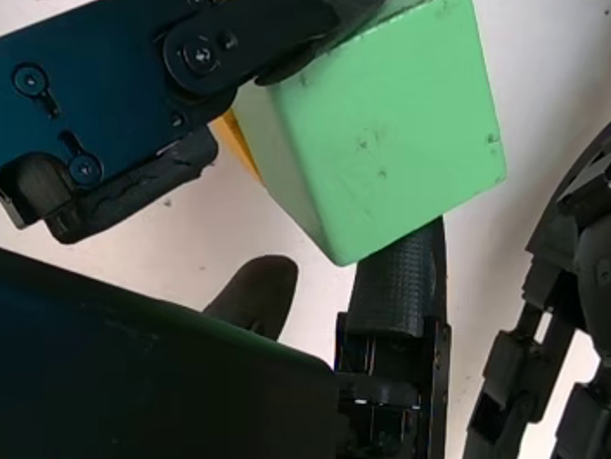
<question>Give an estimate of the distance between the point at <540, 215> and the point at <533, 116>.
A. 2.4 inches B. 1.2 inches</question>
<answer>A.</answer>
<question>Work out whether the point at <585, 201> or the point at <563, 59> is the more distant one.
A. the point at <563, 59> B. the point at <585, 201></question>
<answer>A.</answer>
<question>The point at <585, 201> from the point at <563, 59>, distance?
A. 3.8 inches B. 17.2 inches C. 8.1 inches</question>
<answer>A.</answer>
